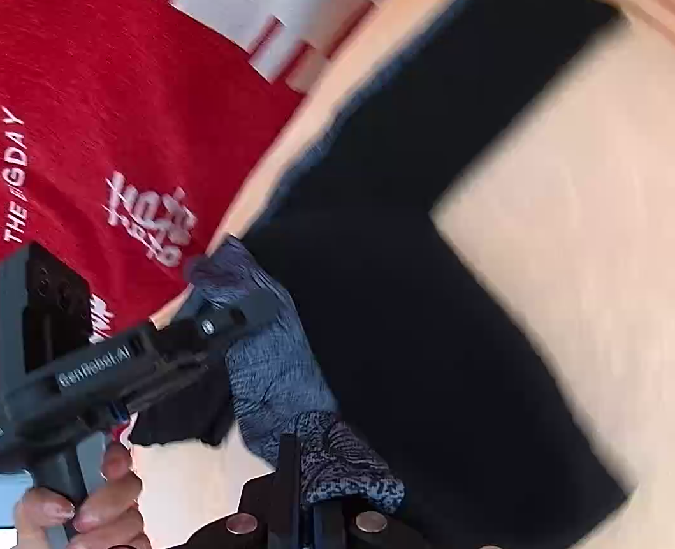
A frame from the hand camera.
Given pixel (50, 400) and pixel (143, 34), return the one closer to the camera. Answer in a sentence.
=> Between pixel (50, 400) and pixel (143, 34), the one that comes first in depth is pixel (50, 400).
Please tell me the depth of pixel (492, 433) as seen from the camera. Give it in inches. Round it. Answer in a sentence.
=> Seen from the camera, pixel (492, 433) lies at a depth of 7 in.
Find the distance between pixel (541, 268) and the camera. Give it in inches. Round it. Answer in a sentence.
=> Relative to the camera, pixel (541, 268) sits at a depth of 7 in.
